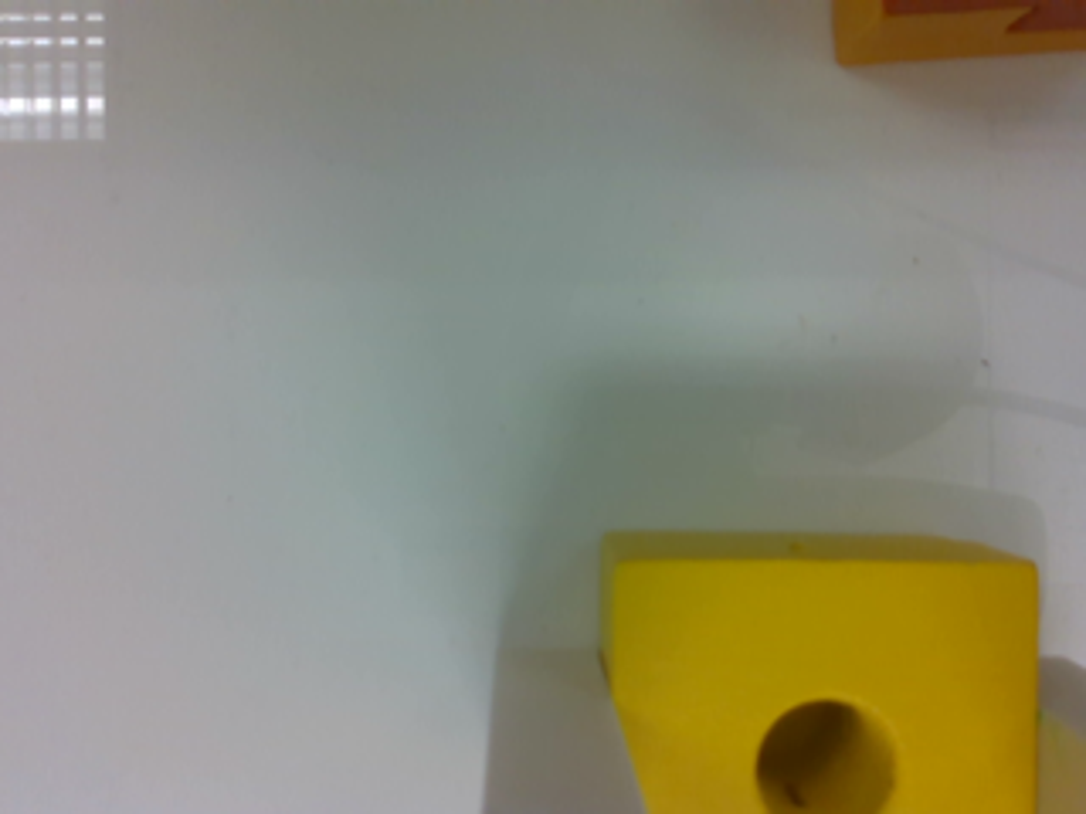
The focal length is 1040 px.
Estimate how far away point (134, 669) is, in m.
0.15
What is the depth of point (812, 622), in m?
0.12
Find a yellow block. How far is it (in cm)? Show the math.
Location: (799, 673)
Endpoints: (609, 673), (1036, 673)
Span in pixels = 1036 − 609 = 427 px
True span ≈ 5.0 cm
Depth = focal length × true span / span in pixels = 1040 × 5.0 / 427 = 12.2 cm
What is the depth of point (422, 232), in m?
0.15
